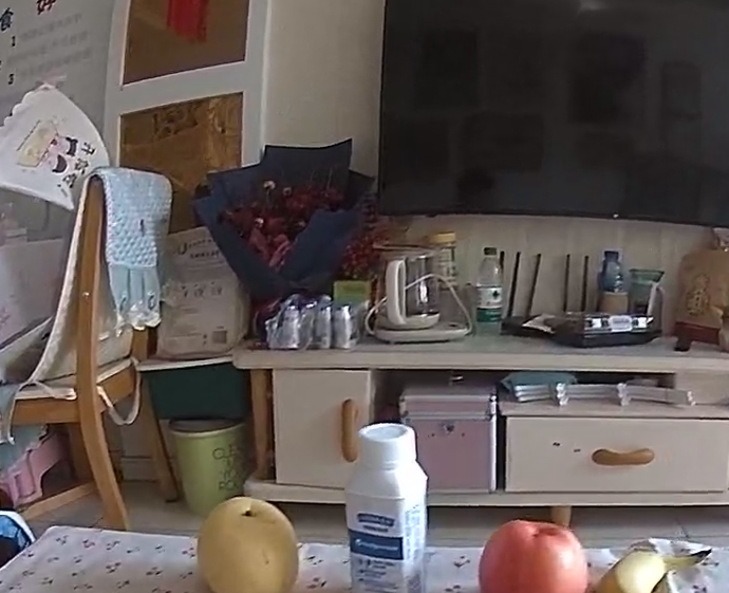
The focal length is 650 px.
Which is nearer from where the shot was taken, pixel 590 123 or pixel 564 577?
pixel 564 577

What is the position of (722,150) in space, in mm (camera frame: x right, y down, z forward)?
(907, -433, 1520)

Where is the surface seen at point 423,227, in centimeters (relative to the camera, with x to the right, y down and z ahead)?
(15.0, -18.3, 172.5)

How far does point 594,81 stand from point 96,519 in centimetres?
177.2

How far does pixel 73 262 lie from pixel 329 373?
2.138 feet

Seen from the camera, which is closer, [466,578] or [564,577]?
[564,577]

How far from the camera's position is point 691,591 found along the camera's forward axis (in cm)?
41.0

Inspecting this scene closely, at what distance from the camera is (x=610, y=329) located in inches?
57.16

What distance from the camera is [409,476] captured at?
0.422 meters

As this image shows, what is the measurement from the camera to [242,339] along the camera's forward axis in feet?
5.452

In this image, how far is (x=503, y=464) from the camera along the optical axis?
1.433 m

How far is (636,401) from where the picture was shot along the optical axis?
139.7 centimetres

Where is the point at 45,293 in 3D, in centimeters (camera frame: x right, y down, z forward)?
(-78.9, -5.0, 147.6)

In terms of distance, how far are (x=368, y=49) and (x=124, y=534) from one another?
1472mm

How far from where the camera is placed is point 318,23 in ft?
5.733

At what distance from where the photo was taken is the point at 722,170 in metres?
1.527

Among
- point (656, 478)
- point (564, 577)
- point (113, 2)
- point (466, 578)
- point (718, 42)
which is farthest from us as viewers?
point (113, 2)

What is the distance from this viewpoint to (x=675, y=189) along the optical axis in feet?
5.120

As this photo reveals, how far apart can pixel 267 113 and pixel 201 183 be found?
0.268 meters

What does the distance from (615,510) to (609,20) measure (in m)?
1.283

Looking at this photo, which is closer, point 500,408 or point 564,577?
point 564,577

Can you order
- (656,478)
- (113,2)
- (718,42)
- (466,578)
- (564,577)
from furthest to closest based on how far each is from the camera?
(113,2) > (718,42) > (656,478) > (466,578) > (564,577)

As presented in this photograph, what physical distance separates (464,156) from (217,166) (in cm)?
69.5
